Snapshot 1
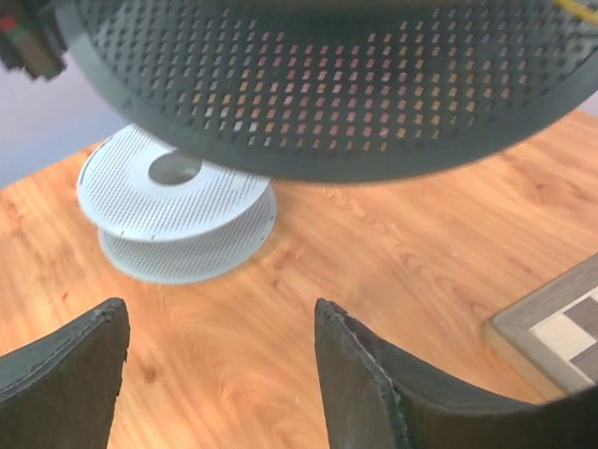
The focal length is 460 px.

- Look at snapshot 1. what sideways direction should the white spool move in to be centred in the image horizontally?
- Right
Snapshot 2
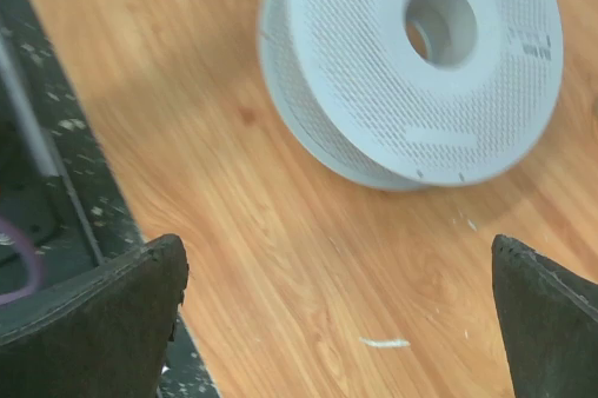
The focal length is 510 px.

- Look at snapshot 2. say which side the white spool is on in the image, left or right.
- Right
